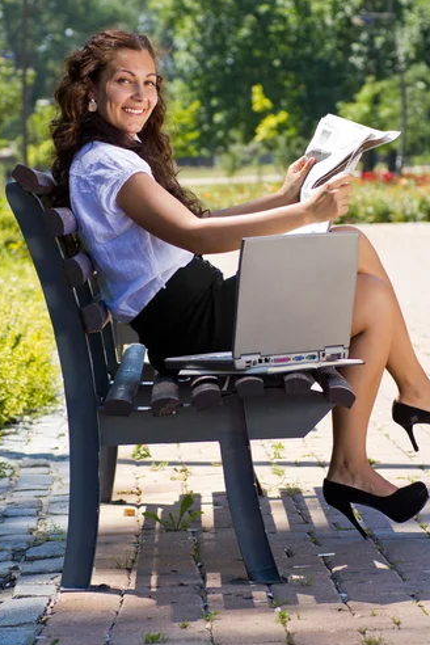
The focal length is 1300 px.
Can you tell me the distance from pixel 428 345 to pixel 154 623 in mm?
5827

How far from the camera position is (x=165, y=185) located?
381cm

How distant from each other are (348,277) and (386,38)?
46.5 metres

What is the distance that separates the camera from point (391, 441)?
555cm

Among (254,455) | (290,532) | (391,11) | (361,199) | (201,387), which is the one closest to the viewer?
(201,387)

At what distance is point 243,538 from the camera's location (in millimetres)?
3467

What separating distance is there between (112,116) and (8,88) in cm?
3881

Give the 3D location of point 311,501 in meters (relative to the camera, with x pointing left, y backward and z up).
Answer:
(-0.33, -4.46, -0.61)

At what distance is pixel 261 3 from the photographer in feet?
164

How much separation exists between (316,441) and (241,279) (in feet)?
8.10

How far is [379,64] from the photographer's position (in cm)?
4881

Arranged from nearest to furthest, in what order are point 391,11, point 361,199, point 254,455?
point 254,455 → point 361,199 → point 391,11

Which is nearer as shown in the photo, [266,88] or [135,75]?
[135,75]

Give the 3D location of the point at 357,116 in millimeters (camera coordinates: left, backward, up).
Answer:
(-4864, -44295, 7061)

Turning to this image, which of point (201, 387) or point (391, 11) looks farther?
point (391, 11)

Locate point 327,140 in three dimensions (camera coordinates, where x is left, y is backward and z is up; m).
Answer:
(-0.32, -3.76, 0.53)

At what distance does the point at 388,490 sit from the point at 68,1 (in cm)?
7841

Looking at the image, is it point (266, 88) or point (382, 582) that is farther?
point (266, 88)

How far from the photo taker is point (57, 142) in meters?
3.77

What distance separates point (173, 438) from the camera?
346 cm

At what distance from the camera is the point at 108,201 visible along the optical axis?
11.6ft

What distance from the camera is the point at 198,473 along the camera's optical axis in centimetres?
500

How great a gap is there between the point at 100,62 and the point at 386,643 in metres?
1.87
